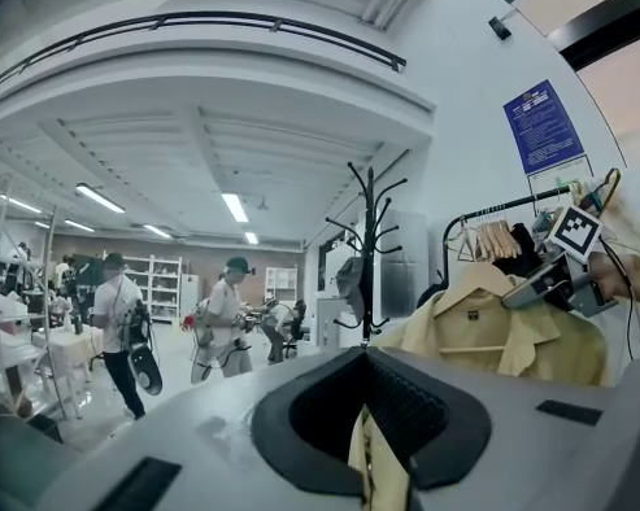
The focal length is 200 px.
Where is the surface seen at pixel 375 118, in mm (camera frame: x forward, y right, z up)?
(1146, 352, 953)

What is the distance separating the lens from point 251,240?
15.399 feet

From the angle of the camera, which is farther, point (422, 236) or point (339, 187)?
point (339, 187)

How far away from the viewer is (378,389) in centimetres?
8.8

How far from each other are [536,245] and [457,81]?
1.29m

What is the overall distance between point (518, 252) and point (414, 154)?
1.36m

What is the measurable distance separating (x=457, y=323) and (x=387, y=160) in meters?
1.89

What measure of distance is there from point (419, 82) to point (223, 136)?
1974mm

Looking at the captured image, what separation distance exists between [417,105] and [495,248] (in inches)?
55.46

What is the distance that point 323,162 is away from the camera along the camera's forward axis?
7.211 ft

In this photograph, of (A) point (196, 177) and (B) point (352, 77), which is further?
(A) point (196, 177)

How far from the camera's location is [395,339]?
333mm

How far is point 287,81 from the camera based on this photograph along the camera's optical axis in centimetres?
98.2

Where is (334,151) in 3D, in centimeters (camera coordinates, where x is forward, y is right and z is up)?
(196.1, 12.5, 112.8)

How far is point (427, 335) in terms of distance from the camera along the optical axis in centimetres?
28.9

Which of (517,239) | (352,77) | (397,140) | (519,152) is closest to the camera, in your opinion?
(517,239)

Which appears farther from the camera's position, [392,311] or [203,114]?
[203,114]

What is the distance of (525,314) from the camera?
0.19m

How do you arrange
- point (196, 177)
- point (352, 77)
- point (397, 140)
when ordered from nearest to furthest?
point (352, 77), point (397, 140), point (196, 177)

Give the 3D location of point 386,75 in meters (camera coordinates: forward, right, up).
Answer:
(1.039, 0.412, 1.292)

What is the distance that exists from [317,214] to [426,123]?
2944 millimetres

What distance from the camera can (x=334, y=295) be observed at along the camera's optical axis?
1.84m

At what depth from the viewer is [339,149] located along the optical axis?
1.93 meters
